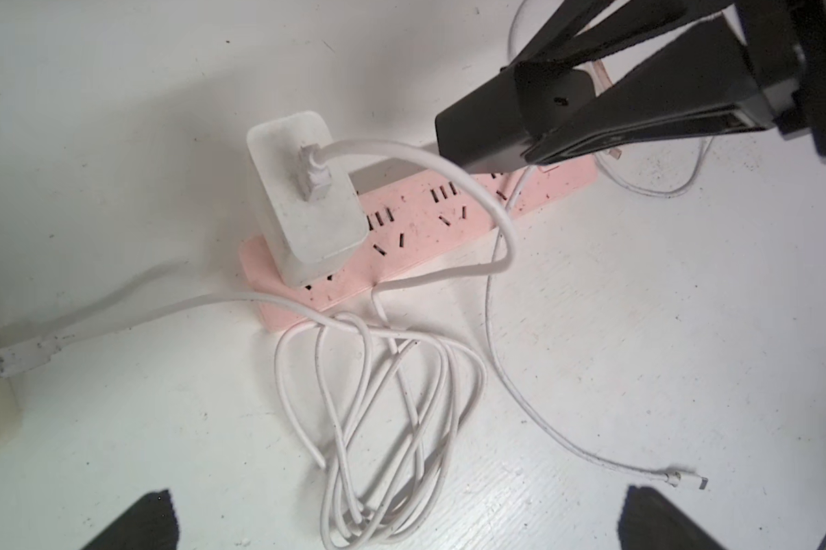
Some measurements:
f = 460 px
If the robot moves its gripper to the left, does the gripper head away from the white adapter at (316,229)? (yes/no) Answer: no
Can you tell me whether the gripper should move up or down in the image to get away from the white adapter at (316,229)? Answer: down
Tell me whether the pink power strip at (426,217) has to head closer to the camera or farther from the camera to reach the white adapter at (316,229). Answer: closer
